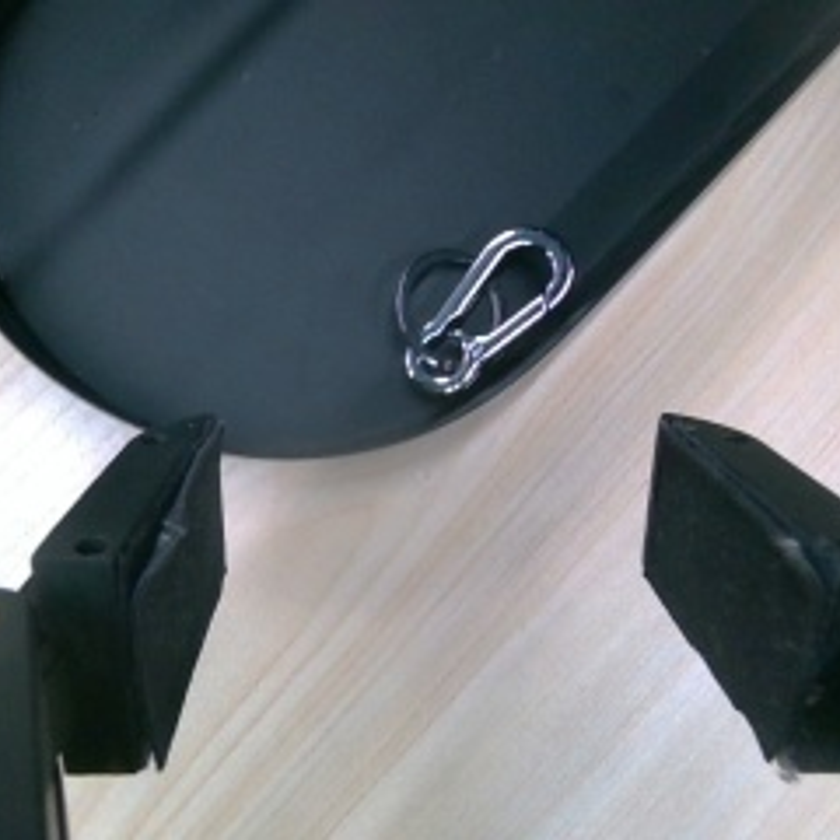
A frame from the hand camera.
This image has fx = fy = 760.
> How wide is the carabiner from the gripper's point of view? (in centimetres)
2 centimetres
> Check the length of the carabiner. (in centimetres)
5 centimetres
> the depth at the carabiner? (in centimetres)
19 centimetres
